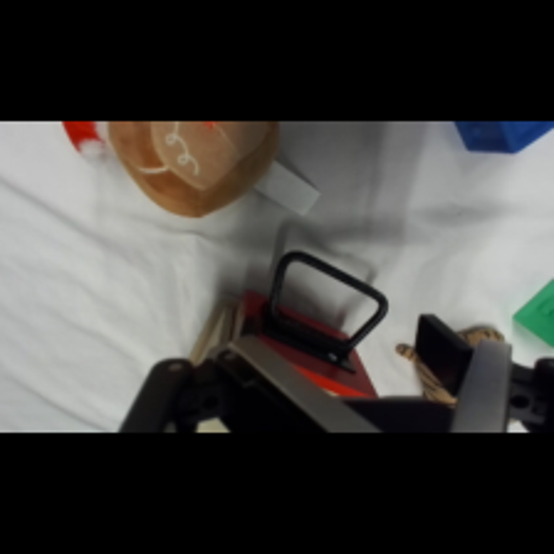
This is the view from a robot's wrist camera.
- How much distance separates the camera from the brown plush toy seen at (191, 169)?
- Around 7.1 inches
